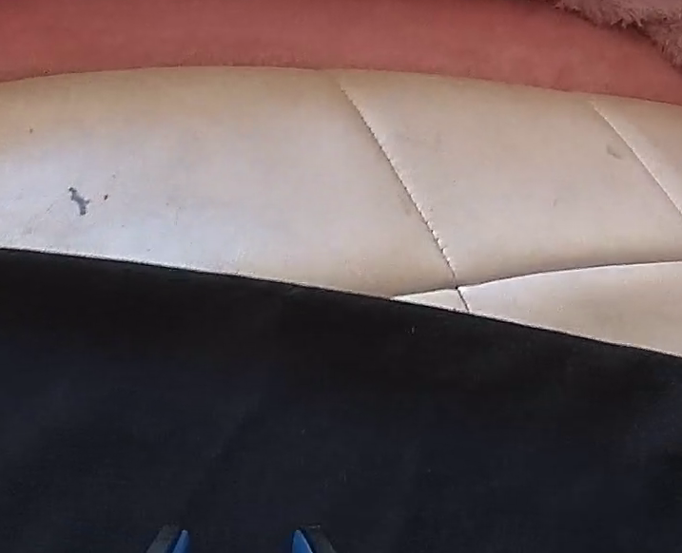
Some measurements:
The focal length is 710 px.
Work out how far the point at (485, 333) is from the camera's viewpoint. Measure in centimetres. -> It's about 25.5 centimetres away.
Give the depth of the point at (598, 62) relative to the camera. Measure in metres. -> The depth is 0.514 metres.
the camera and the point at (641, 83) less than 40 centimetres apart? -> No.
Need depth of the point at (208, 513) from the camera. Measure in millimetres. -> Its depth is about 187 millimetres.
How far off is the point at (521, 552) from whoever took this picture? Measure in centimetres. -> It's 20.6 centimetres away.
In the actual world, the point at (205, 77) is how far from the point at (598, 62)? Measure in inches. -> Around 12.6 inches.
